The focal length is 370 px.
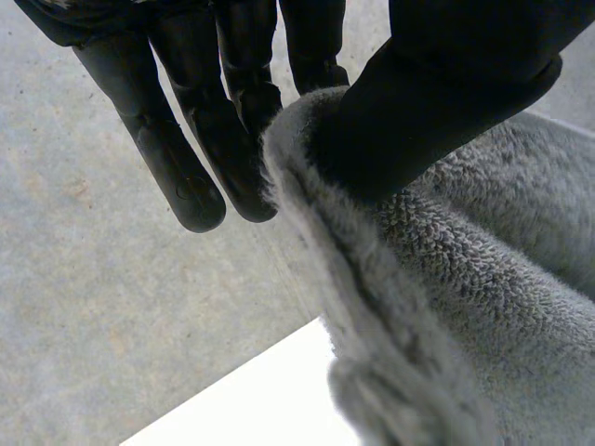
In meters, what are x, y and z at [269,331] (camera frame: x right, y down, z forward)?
(-0.056, 0.201, 0.697)

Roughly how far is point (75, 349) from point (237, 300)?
0.274m

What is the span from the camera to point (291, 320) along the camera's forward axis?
712 millimetres

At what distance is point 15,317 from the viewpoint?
56.8 cm

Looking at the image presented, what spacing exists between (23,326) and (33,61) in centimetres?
42.5

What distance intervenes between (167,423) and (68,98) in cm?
56.5

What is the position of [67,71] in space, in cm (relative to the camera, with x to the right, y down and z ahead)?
(-38.2, -25.7, 59.8)

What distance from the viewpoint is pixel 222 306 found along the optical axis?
0.670 metres

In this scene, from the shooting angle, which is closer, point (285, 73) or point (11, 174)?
point (11, 174)

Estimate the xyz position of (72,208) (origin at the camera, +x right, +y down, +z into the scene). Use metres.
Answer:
(-0.371, -0.029, 0.597)

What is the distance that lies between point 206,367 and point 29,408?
0.275m

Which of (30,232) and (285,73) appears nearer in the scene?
(30,232)

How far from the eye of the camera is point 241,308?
681mm

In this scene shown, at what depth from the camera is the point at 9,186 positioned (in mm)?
570

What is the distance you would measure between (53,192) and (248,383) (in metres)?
0.448

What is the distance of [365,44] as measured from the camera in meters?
0.783

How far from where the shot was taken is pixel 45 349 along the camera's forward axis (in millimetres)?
579

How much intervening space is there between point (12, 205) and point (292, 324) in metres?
0.514

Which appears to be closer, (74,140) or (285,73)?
(74,140)

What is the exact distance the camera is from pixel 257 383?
1.957 ft

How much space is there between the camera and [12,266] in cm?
56.9
